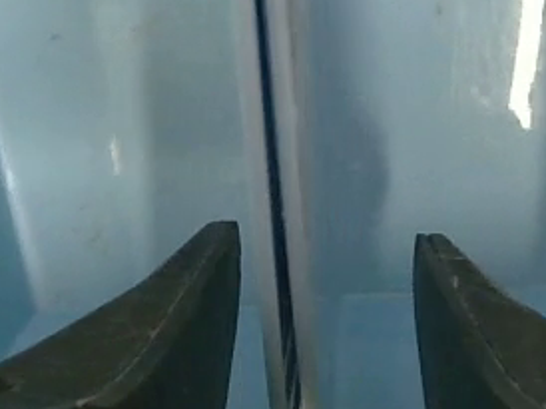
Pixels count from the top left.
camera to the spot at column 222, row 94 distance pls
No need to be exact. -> 7 inches
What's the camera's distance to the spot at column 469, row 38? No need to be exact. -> 6 inches
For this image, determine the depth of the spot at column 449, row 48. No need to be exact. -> 6 inches
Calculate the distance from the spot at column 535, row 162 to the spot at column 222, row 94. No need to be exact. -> 3 inches
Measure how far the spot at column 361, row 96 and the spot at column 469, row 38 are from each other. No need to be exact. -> 1 inch
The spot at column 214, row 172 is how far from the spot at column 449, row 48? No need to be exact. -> 2 inches
